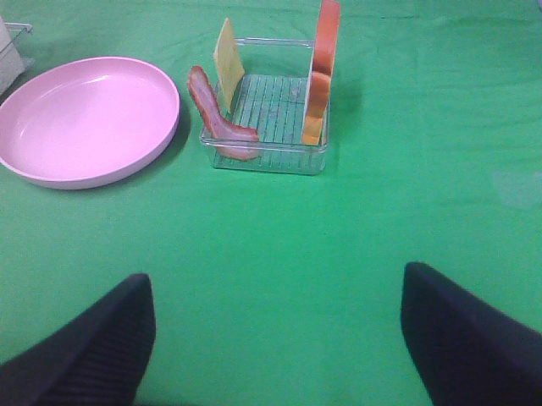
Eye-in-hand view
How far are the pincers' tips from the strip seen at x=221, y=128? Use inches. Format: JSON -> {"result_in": 13.8}
